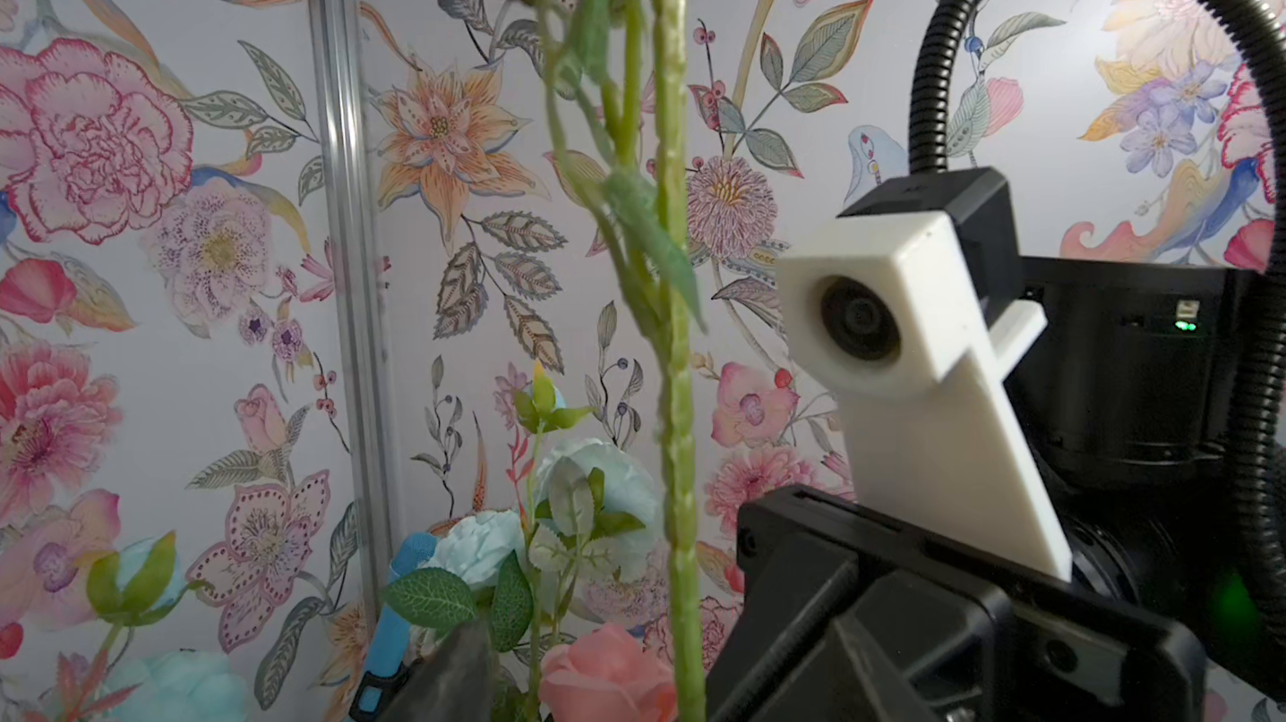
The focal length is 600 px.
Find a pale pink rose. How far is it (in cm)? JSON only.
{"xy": [67, 132], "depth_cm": 46.4}
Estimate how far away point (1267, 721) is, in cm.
52.9
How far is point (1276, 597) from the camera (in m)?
0.15
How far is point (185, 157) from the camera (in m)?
0.55
